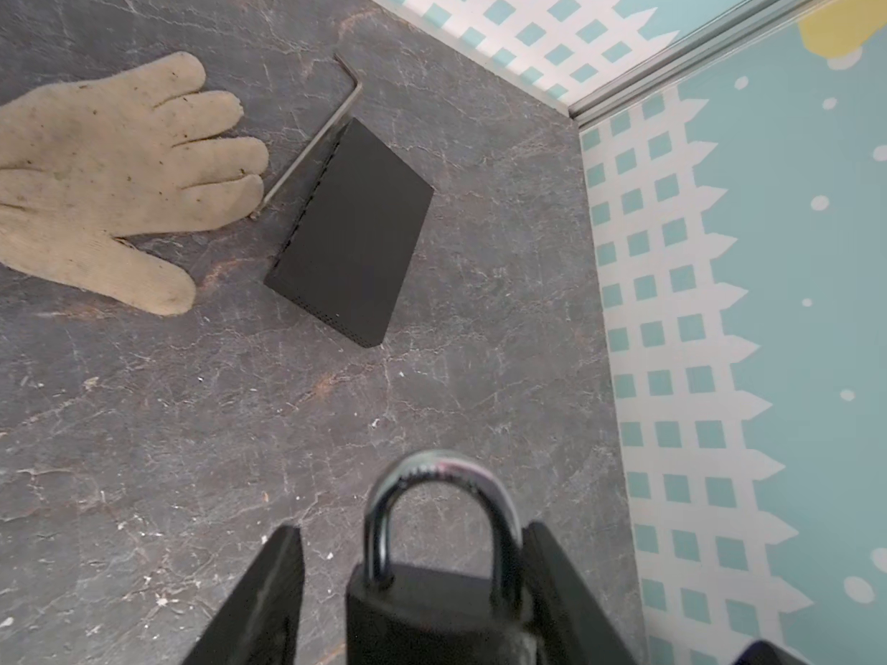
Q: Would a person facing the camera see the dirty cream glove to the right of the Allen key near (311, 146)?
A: yes
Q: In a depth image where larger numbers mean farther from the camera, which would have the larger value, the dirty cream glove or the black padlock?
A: the dirty cream glove
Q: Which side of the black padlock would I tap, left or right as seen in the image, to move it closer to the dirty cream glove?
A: right
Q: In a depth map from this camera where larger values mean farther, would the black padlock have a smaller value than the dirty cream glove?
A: yes
